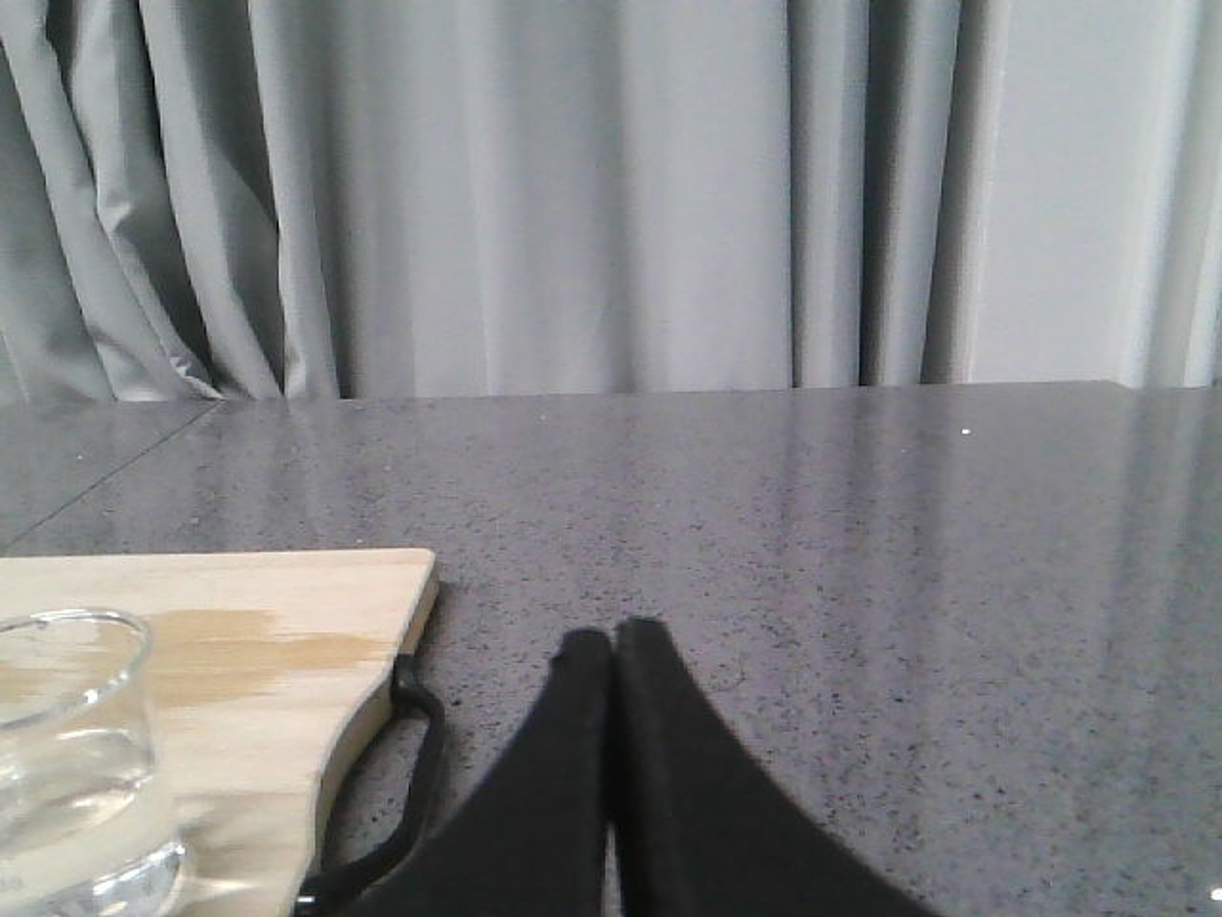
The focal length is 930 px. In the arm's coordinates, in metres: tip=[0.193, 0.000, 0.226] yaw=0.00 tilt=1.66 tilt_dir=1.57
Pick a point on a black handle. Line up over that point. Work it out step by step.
Black handle: pixel (428, 770)
Spot straight below the gripper: below the picture
Gap right in the picture ≈ -0.060 m
Gap up in the picture ≈ 0.129 m
Picture right, in the arm's axes = (cos(yaw), sin(yaw)) = (cos(0.00), sin(0.00)) = (1.000, 0.000)
Picture up, in the arm's axes = (-sin(yaw), cos(yaw)) = (0.000, 1.000)
Move = gap right × picture right + gap up × picture up = -0.060 × (1.000, 0.000) + 0.129 × (0.000, 1.000) = (-0.060, 0.129) m
Goal = tip + move = (0.193, 0.000) + (-0.060, 0.129) = (0.133, 0.129) m
Length of the move = √((-0.060)² + 0.129²) = 0.142 m
Lined up already (within 0.02 m)? 0.142 ≥ 0.02, so no
